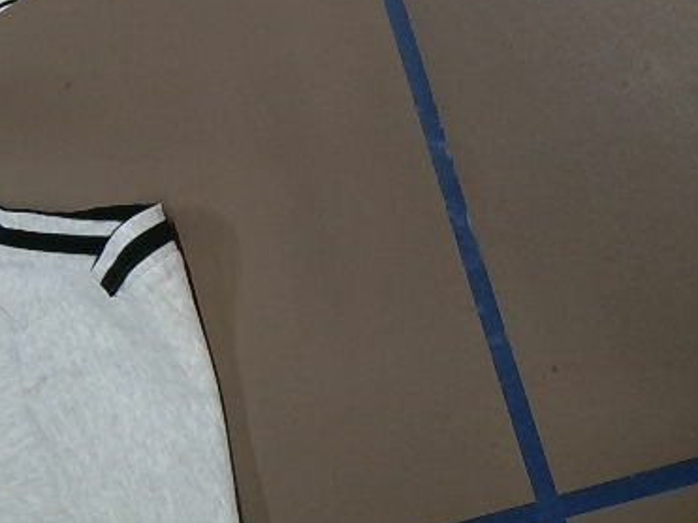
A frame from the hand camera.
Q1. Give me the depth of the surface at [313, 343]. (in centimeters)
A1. Around 44.1 cm.

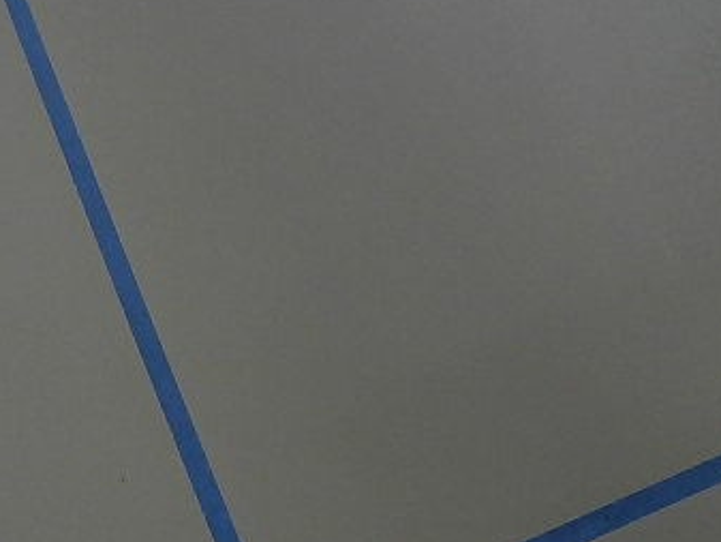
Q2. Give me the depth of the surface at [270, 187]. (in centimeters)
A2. Around 45.2 cm.

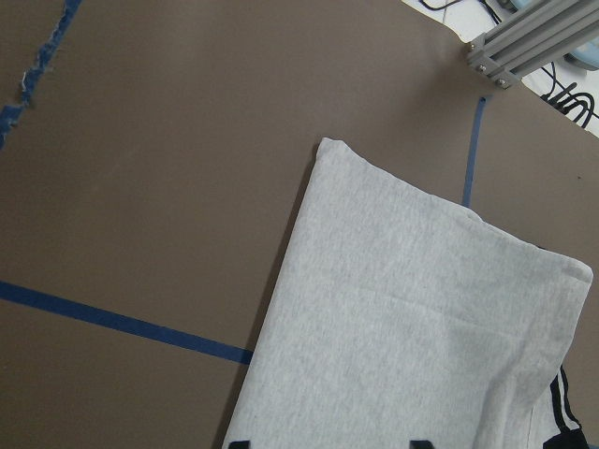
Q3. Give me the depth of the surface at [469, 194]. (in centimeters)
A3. Around 46.5 cm.

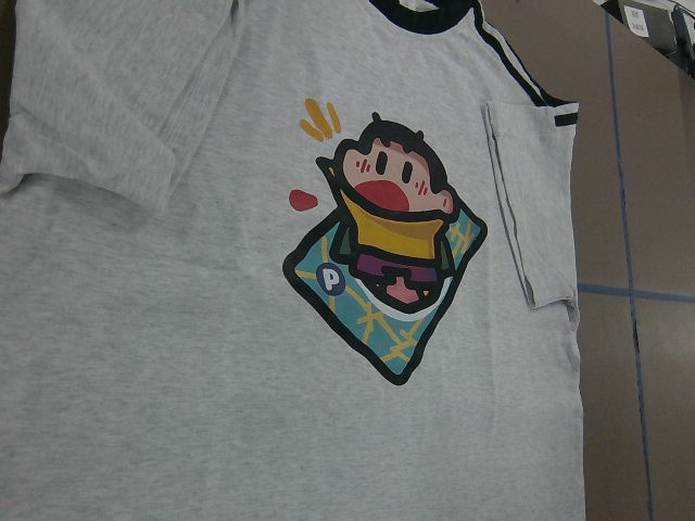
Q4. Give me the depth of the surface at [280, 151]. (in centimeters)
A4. Around 35.3 cm.

